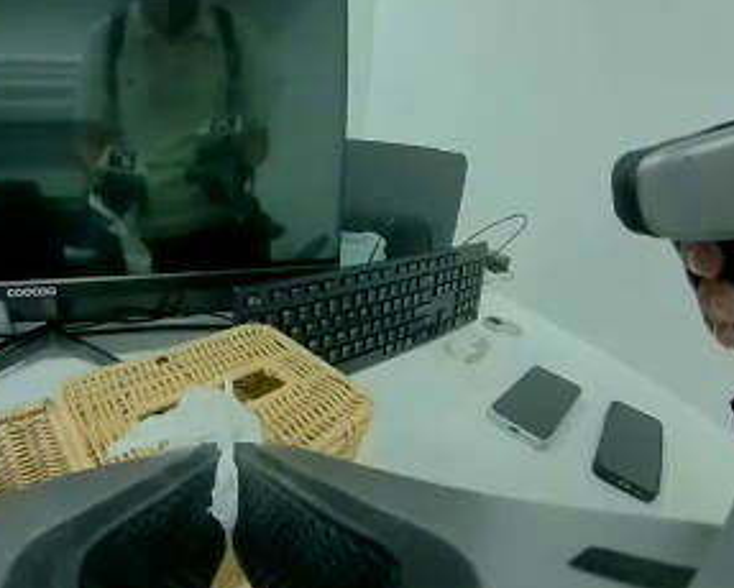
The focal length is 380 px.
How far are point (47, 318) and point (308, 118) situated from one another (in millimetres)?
368

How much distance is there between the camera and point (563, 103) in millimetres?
1098

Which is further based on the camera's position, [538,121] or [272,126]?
[538,121]

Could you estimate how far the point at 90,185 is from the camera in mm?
253

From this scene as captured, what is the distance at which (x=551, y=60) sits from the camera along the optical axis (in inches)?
43.27

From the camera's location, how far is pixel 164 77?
0.866 ft

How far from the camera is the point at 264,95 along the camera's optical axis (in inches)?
12.81

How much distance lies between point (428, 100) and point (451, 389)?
141.6 cm

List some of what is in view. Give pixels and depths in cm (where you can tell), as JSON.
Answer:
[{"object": "tissue", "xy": [205, 425]}, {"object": "monitor", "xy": [44, 103], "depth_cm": 20.9}, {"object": "box", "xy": [300, 405], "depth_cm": 24.4}]

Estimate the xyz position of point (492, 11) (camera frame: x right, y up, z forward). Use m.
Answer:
(0.515, 0.963, 1.229)

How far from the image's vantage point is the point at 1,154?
0.651 feet

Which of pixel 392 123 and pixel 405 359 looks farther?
pixel 392 123

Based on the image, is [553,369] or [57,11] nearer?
[57,11]

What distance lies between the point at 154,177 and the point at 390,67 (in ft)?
5.660

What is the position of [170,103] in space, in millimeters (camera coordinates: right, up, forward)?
(-159, 166, 274)

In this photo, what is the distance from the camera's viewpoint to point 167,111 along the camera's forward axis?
0.902ft

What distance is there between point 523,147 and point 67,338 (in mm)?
1343

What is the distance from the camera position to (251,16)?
0.294 metres
